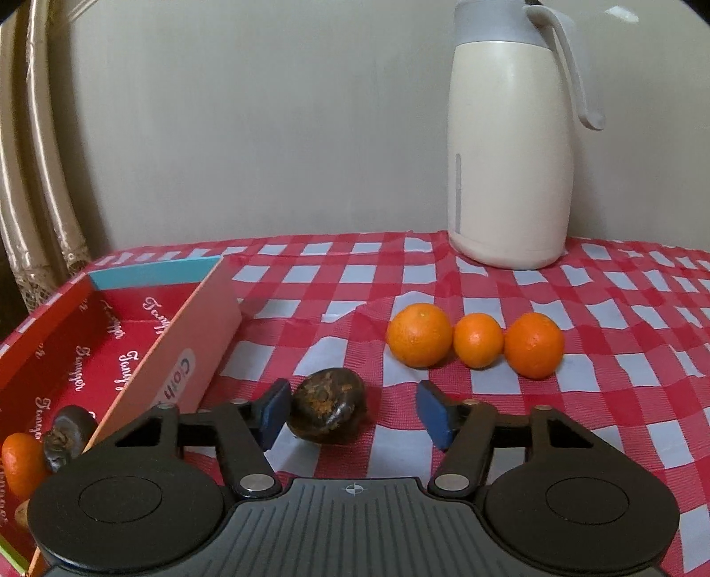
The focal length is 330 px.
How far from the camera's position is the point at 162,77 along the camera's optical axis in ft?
1.14

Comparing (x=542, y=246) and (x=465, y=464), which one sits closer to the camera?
(x=465, y=464)

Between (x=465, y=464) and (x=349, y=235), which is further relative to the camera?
(x=349, y=235)

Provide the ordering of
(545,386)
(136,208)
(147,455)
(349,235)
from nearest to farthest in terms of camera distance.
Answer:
(147,455)
(545,386)
(349,235)
(136,208)

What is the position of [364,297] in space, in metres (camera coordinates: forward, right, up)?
(0.269, 0.008, 0.008)

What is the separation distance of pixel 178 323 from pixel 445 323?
0.494 ft

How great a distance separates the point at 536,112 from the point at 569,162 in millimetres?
60

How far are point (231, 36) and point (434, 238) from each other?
15.05 inches

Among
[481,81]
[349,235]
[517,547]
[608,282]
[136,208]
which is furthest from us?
[136,208]

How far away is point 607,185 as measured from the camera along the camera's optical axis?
32.2cm

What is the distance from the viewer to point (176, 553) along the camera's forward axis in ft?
0.12

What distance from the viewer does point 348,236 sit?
1.257ft

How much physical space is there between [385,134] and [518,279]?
9.15 inches

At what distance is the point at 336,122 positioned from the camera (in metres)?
0.36

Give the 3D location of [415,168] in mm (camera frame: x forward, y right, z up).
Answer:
(378, 74, 169)

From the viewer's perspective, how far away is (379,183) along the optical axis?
15.65 inches

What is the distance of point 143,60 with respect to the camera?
12.95 inches

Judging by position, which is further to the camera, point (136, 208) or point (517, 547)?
point (136, 208)

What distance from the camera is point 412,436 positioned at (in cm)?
15.5

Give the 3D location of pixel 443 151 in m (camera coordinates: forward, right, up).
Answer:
(0.360, 0.108, 0.188)

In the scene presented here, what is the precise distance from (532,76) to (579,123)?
178mm

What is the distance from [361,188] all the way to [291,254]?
0.13m

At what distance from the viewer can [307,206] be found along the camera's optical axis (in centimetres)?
43.1
